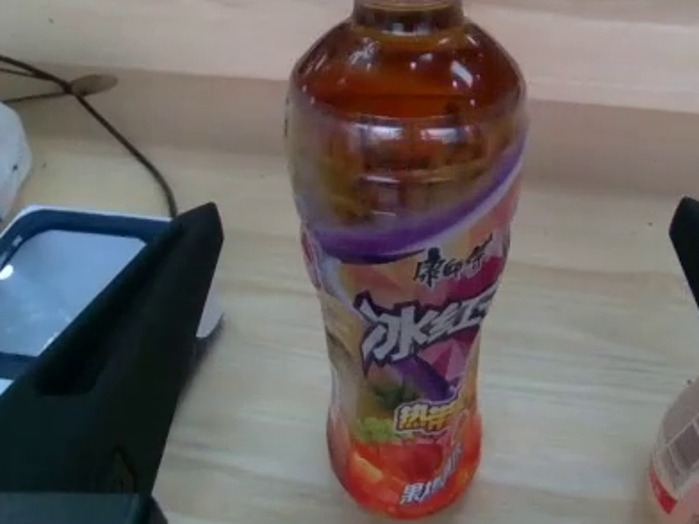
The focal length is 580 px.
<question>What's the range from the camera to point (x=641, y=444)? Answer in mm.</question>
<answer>268 mm.</answer>
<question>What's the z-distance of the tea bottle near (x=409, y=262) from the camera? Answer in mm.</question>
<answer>137 mm.</answer>
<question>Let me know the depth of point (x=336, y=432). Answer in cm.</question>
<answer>22.5 cm.</answer>
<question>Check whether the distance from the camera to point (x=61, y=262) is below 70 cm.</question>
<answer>Yes.</answer>
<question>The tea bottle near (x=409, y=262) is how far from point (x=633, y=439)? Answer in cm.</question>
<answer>20.0 cm.</answer>
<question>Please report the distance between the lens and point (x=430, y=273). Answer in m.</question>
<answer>0.141 m.</answer>
